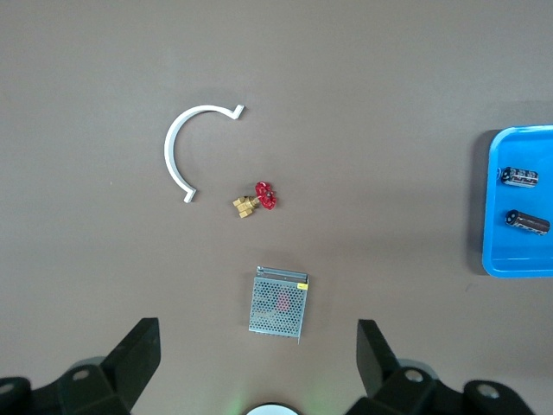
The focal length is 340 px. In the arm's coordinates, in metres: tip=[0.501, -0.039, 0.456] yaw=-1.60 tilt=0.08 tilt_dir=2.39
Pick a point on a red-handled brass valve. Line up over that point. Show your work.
Red-handled brass valve: at (246, 203)
Spot straight below the gripper: (286, 208)
Error right in the image ≈ -0.070 m
Error up in the image ≈ 0.013 m
Image right, in the arm's axes = (cos(yaw), sin(yaw)) = (cos(-1.60), sin(-1.60)) = (-0.029, -1.000)
Image up, in the arm's axes = (-sin(yaw), cos(yaw)) = (1.000, -0.029)
Move = error right × image right + error up × image up = -0.070 × (-0.029, -1.000) + 0.013 × (1.000, -0.029) = (0.015, 0.070) m
New position = tip + move = (0.501, -0.039) + (0.015, 0.070) = (0.516, 0.031) m
Distance to move = √(0.015² + 0.070²) = 0.072 m
Lined up already (within 0.02 m)? 0.072 ≥ 0.02, so no
